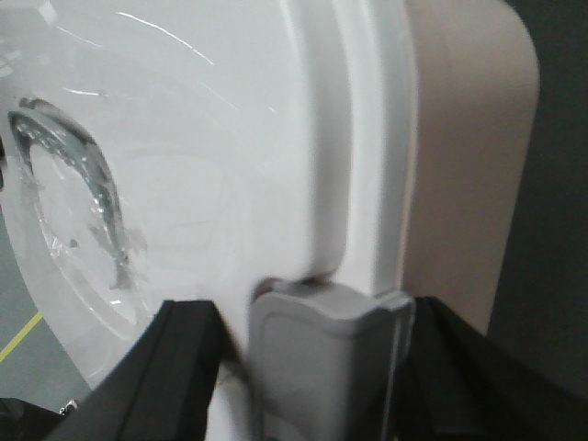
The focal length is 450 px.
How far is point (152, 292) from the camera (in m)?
0.15
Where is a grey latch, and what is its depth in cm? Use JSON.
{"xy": [329, 344], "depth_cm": 8.0}
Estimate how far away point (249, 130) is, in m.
0.09
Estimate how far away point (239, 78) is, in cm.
8.6
